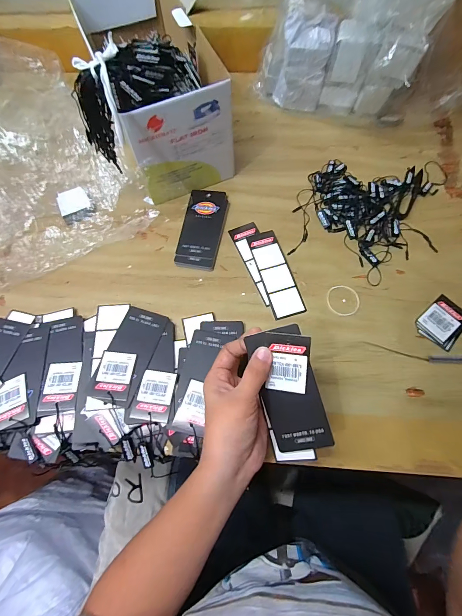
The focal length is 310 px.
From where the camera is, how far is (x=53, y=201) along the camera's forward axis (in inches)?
16.18

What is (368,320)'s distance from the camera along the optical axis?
0.36 m

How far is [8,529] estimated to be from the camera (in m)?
0.67

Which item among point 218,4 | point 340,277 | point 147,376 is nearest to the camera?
point 147,376

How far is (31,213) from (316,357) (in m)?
0.41

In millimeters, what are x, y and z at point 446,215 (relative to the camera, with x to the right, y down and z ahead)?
(285, -121, 410)

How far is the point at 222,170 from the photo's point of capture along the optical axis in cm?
43.3

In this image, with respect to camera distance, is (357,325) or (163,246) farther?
(163,246)

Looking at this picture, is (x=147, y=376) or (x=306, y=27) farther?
(x=306, y=27)

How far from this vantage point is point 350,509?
0.52m

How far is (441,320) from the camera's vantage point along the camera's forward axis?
35.1cm

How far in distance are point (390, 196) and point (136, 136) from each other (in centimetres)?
33.0

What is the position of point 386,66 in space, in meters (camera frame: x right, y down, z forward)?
(0.203, -0.316, 0.407)

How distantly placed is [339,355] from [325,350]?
15 millimetres

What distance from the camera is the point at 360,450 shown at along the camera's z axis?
0.30 meters

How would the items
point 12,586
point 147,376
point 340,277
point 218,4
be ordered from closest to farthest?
1. point 147,376
2. point 340,277
3. point 218,4
4. point 12,586

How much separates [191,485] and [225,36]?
0.62 metres

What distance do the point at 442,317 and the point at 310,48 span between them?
38.2cm

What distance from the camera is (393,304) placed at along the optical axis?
14.38 inches

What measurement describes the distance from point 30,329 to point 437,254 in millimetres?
499

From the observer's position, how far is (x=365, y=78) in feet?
1.44

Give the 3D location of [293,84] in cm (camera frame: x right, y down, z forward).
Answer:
(9.2, -32.9, 45.7)
